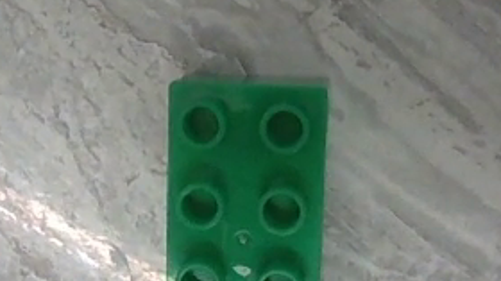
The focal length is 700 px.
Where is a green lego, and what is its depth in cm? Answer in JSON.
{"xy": [246, 138], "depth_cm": 13.6}
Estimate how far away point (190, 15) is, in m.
0.15
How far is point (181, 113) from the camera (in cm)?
13.5
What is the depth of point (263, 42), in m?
0.15
